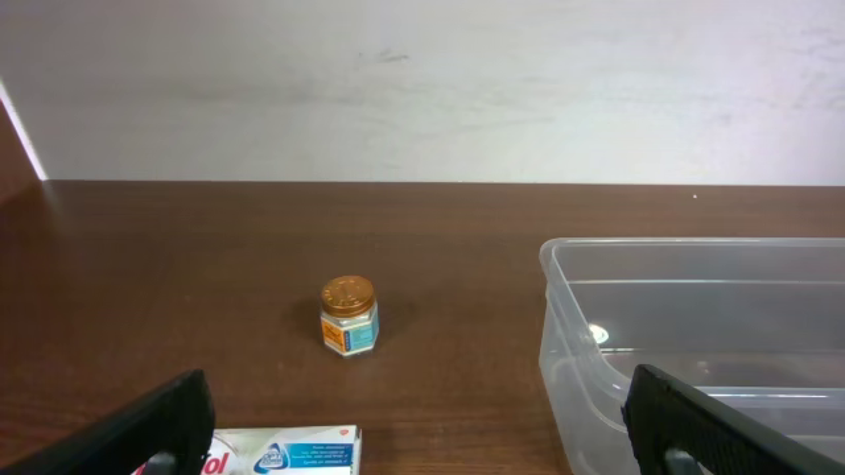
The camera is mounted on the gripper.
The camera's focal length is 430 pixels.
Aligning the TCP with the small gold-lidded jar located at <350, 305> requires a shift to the left.
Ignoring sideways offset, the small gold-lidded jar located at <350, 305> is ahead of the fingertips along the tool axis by 7.6 inches.
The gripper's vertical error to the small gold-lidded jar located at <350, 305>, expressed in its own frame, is 4.4 inches down.
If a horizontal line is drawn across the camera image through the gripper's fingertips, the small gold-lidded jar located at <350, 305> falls above it.
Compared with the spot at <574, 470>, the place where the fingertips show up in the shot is higher.
